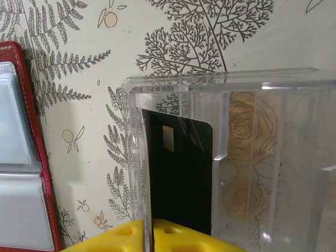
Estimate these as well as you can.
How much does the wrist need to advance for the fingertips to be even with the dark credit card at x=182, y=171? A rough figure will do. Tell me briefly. About 1 cm along the axis.
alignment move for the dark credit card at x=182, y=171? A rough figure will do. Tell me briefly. Move the gripper 1 cm to the right and 2 cm up.
